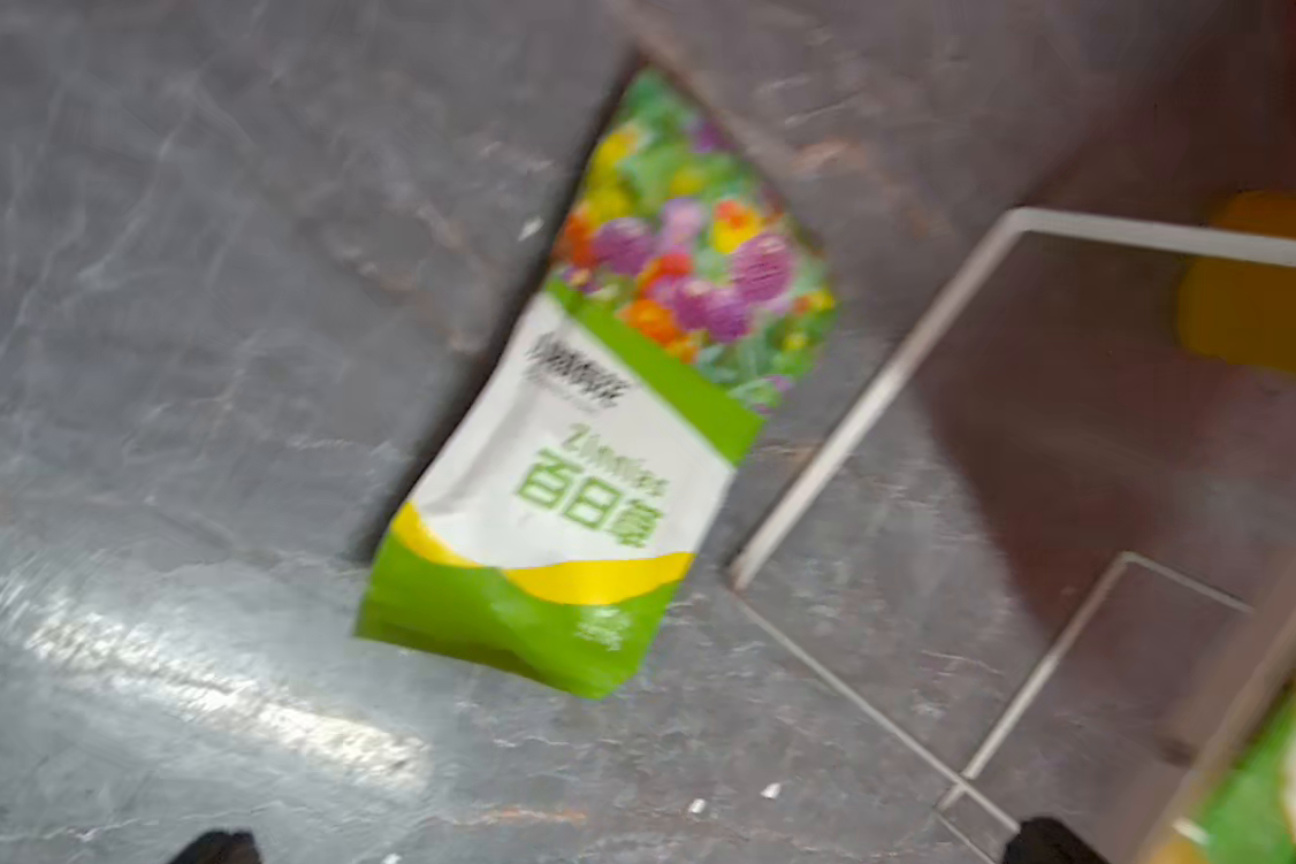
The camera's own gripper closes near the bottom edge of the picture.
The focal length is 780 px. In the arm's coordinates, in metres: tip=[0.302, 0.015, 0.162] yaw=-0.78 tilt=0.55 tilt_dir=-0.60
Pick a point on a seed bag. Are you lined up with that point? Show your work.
Seed bag: pixel (549, 527)
Spot straight below the gripper: (343, 429)
Gap right in the image ≈ 0.058 m
Gap up in the image ≈ -0.042 m
Image right, in the arm's axes = (cos(yaw), sin(yaw)) = (cos(-0.78), sin(-0.78)) = (0.711, -0.703)
Image up, in the arm's axes = (-sin(yaw), cos(yaw)) = (0.703, 0.711)
Move = gap right · image right + gap up · image up = 0.058 · (0.711, -0.703) + (-0.042) · (0.703, 0.711) = (0.012, -0.071) m
Goal = tip + move = (0.302, 0.015) + (0.012, -0.071) = (0.314, -0.056) m
Distance to move = √(0.012² + (-0.071)²) = 0.072 m
Lined up (within 0.02 m)? 0.072 ≥ 0.02, so no
